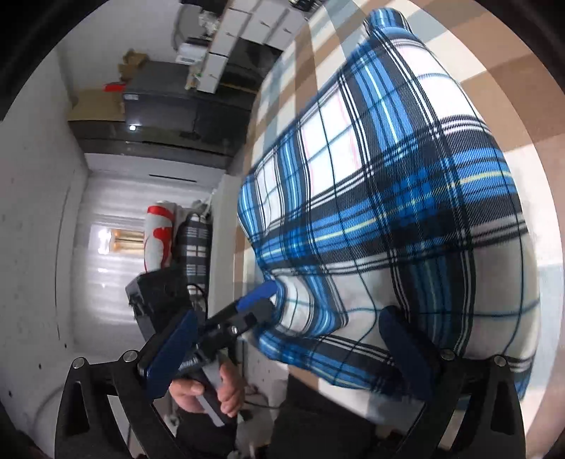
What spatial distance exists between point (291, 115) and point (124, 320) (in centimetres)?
291.9

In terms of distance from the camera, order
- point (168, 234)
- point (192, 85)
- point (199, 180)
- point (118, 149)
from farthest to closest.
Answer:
point (199, 180) > point (118, 149) > point (192, 85) > point (168, 234)

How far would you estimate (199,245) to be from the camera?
0.48m

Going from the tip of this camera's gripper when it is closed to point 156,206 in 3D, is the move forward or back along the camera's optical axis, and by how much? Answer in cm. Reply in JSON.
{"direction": "forward", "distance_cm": 27.7}

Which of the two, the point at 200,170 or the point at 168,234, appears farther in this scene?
the point at 200,170

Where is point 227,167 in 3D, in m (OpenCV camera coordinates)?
(-0.669, -0.842, 2.317)

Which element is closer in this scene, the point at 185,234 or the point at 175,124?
the point at 185,234

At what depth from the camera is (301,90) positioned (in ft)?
0.92

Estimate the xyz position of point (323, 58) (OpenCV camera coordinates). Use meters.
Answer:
(0.054, -0.266, 0.230)

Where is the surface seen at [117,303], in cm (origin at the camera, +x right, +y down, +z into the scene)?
(-212.0, 78.3, 203.7)

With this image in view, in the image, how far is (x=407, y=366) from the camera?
69mm

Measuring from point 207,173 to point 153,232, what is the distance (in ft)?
7.30

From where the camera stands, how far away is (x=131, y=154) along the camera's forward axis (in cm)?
179.6

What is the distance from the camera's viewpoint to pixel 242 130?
5.487 feet

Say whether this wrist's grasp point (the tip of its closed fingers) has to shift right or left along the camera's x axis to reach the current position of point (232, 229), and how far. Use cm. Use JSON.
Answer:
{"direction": "left", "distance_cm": 12.1}

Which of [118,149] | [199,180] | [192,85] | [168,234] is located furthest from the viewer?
[199,180]

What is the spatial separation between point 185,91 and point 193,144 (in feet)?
2.21

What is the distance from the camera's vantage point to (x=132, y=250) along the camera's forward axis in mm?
2198

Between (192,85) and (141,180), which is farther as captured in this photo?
(141,180)

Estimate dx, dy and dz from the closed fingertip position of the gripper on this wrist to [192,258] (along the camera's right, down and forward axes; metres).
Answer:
(-0.220, 0.005, 0.345)

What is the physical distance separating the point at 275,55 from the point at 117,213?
8.027 ft

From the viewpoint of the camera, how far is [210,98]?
1297 mm

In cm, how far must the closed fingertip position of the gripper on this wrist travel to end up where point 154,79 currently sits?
191.4

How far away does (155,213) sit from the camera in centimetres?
40.4

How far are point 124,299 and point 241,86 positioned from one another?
2.67m

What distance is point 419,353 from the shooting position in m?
0.06

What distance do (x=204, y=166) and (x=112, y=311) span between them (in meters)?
2.17
